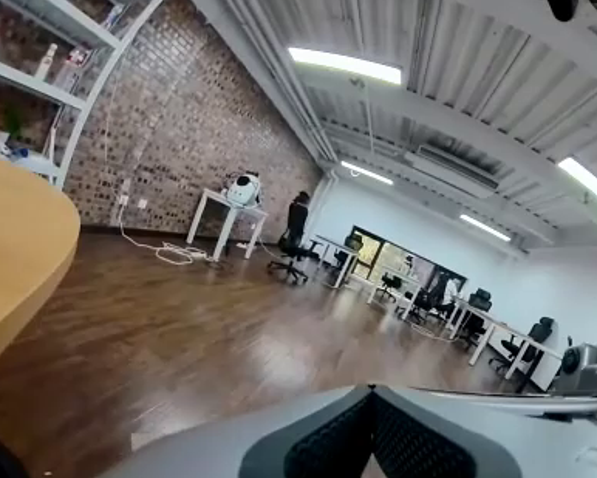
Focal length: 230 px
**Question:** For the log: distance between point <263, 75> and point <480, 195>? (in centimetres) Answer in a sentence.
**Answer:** The direct distance between point <263, 75> and point <480, 195> works out to 397.5 centimetres.

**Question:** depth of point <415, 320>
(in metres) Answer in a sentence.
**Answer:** The depth of point <415, 320> is 3.840 metres.

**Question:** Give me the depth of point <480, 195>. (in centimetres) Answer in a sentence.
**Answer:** The distance between the lens and point <480, 195> is 323.2 centimetres.

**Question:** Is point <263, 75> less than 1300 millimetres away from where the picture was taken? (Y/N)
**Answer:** N

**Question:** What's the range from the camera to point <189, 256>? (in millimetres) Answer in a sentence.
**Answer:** Point <189, 256> is at a depth of 2779 millimetres.

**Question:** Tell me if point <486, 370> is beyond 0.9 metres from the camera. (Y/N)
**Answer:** Y

